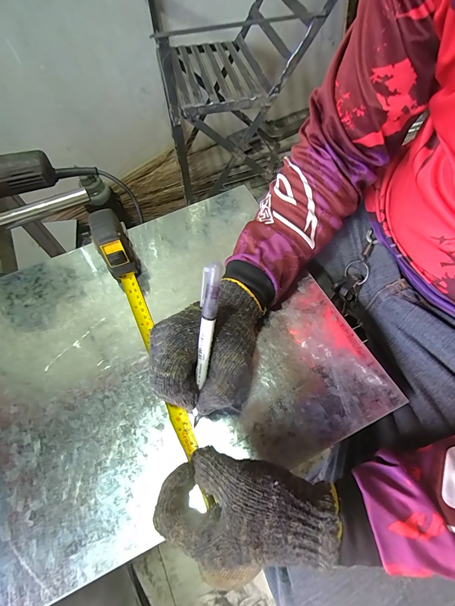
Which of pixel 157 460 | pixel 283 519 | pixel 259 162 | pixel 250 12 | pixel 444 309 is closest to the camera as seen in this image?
pixel 283 519

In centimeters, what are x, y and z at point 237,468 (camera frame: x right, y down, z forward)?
(0.8, 12.8, 23.0)

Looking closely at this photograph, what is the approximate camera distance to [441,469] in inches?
8.83

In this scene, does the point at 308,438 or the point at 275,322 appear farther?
the point at 275,322

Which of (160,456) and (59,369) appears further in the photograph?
(59,369)

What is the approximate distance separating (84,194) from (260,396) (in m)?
0.40

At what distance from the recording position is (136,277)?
0.38 meters

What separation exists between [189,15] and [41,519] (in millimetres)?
1298

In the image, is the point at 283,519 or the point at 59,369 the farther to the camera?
the point at 59,369

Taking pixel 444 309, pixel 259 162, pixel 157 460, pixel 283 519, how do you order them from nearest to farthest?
pixel 283 519 → pixel 157 460 → pixel 444 309 → pixel 259 162

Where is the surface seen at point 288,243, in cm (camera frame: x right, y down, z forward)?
(6.4, -6.3, 31.3)

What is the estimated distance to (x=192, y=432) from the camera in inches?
11.39

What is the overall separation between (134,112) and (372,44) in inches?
43.97

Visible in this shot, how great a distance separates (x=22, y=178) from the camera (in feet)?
1.52

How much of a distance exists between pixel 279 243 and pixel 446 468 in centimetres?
23.3

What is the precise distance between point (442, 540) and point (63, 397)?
34.0 centimetres

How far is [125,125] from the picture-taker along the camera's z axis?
1.15 metres

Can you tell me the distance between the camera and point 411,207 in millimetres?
308

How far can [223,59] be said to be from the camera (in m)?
1.00

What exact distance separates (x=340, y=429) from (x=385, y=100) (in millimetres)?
297

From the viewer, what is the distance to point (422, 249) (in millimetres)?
305

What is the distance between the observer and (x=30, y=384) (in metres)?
0.32

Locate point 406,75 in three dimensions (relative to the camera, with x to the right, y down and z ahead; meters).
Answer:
(0.144, -0.183, 0.240)
